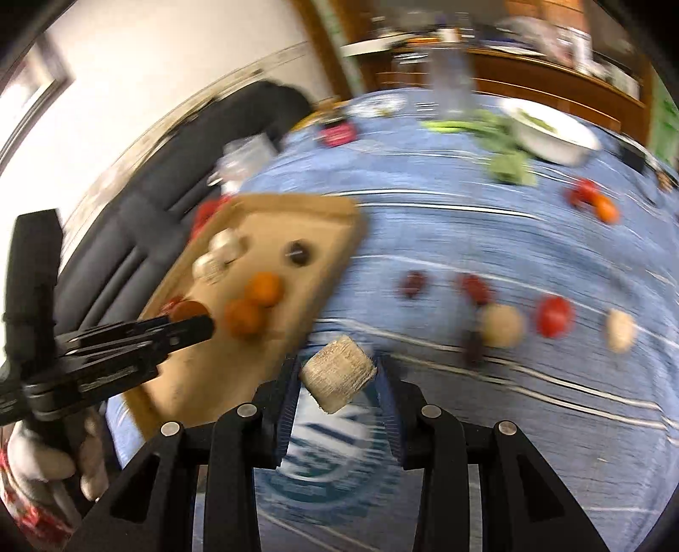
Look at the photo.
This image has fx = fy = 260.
Q1. Need depth of the point at [307, 354] from the camera. A rough figure will do. Don't use digits.
A1. twenty-one centimetres

Q2. If I drew a straight line from the point at [294, 246] to the pale tan chunk at [338, 373], how long would it be? A rough figure will do. Don't use digits.
A2. seventeen centimetres

Q3. What's the difference between how far the point at [319, 323] is and how far the point at [531, 393] is from the camera? A rough figure will do. Don't use digits.
A3. nine centimetres

Q4. In terms of depth, which comes first from the camera: the pale tan chunk at [338, 373] or the point at [175, 115]?
A4. the pale tan chunk at [338, 373]

Q5. In three-dimensional space, how far apart are the point at [307, 354] and the point at [427, 292]? A rough figure will do. Don't use digits.
A5. eleven centimetres

Q6. What's the z-distance of the point at [427, 292] from the camera? A rough figure will do. Don't use digits.
A6. twenty centimetres

